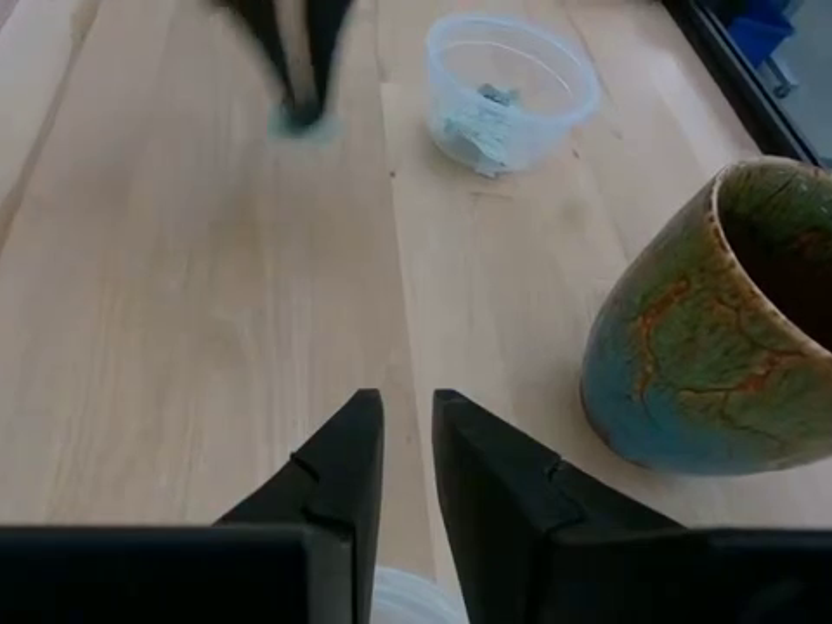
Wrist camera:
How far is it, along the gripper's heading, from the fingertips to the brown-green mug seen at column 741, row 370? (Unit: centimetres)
~6.1 centimetres.

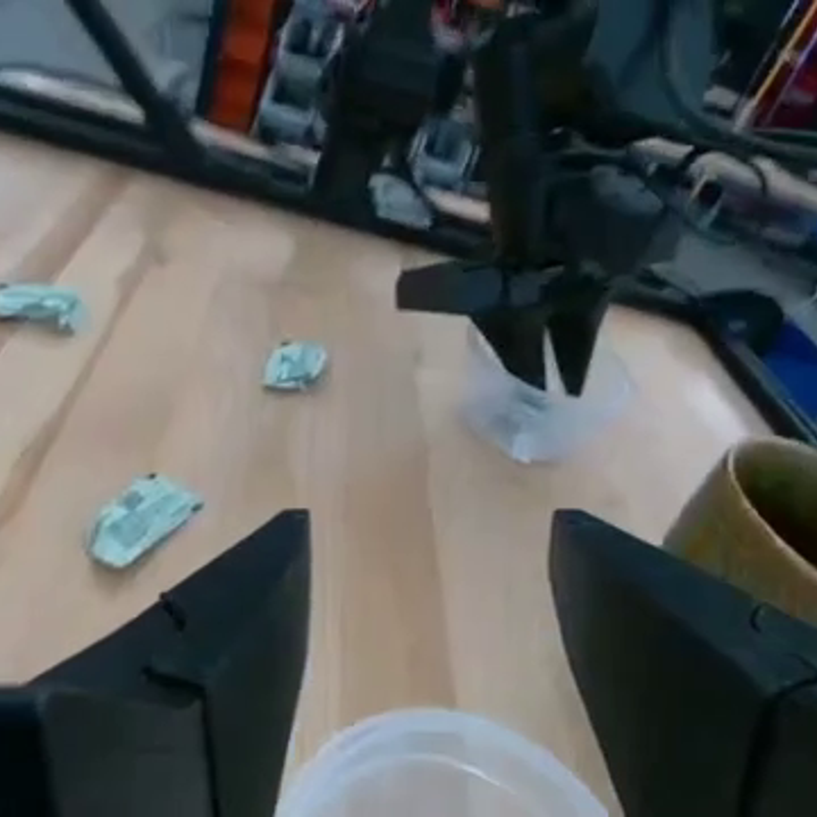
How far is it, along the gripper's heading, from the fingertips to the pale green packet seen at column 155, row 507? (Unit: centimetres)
~18.8 centimetres.

